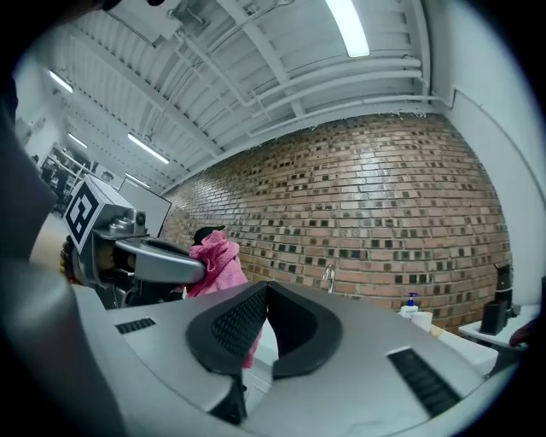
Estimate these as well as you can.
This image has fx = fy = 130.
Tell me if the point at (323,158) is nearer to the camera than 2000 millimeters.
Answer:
Yep.
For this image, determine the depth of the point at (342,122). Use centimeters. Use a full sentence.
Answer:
From the lens, the point at (342,122) is about 105.6 centimeters away.
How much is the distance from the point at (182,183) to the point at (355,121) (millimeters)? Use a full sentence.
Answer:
The direct distance between the point at (182,183) and the point at (355,121) works out to 3447 millimeters.
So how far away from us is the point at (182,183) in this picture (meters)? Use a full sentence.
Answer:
Along the camera's viewing axis, the point at (182,183) is 2.726 meters out.
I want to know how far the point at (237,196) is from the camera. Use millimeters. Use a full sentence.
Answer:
From the lens, the point at (237,196) is about 1333 millimeters away.
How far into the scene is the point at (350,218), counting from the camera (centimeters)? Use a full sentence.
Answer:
From the lens, the point at (350,218) is about 71.1 centimeters away.
